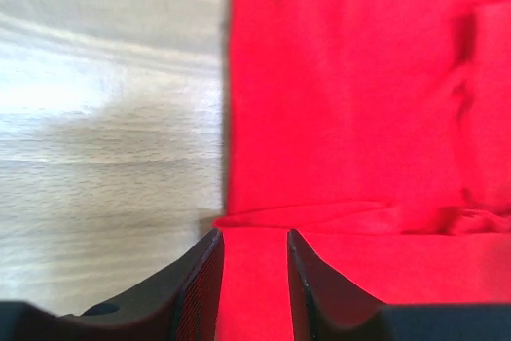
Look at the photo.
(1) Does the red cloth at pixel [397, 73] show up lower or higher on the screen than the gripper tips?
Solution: Higher
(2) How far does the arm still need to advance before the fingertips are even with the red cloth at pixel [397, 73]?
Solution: 128 millimeters
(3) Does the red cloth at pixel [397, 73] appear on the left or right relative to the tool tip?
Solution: Right
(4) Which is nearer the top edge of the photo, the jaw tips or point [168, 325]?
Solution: The jaw tips
